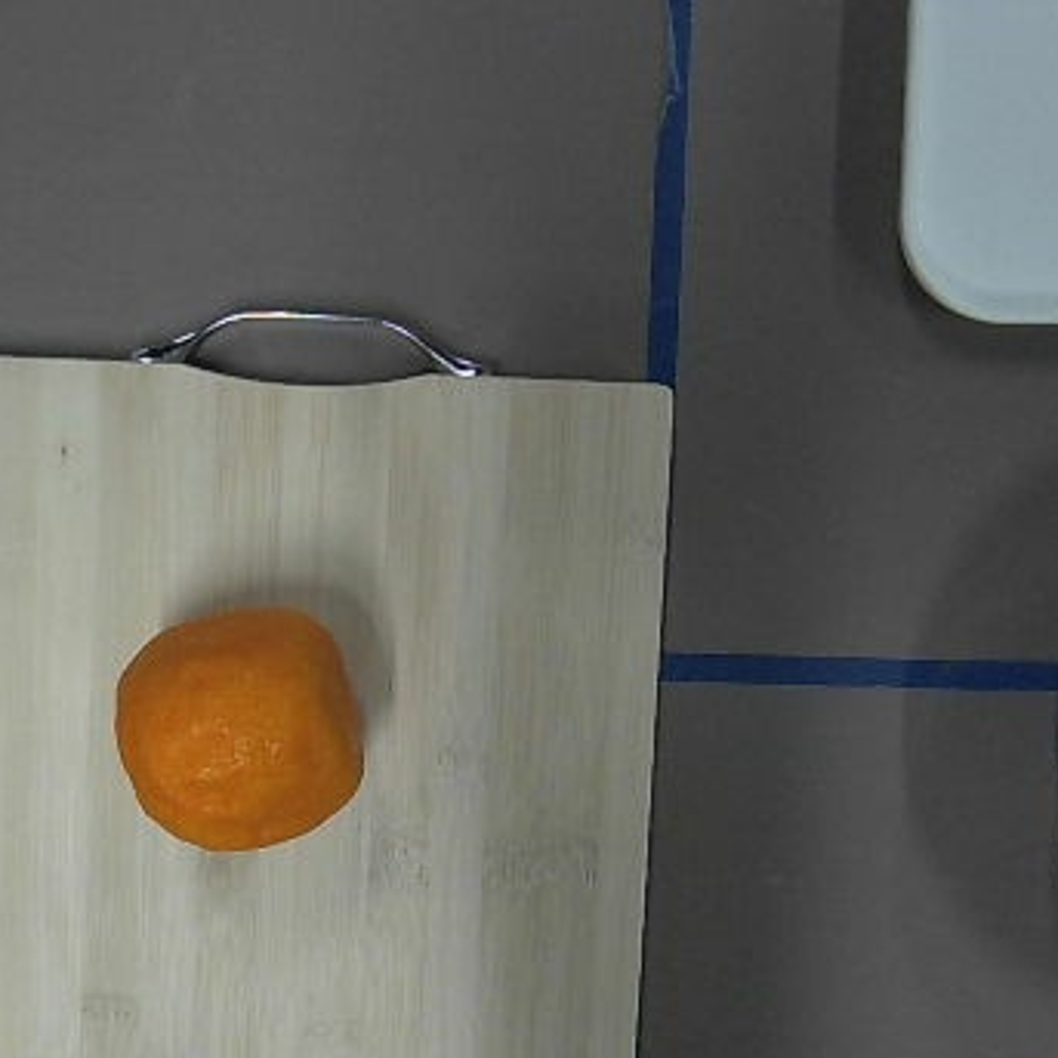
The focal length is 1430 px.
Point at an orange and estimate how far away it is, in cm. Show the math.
Position in the image: (235, 701)
Endpoints: (201, 617), (276, 842)
Size in the image = √((276 − 201)² + (842 − 617)²) = 237 px
Actual size ≈ 7.2 cm
Depth = focal length × actual size ÷ size in the image = 1430 × 7.2 ÷ 237 = 43.4 cm
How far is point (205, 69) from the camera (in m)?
0.465
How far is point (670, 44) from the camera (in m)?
0.464
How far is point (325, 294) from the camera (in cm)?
47.2
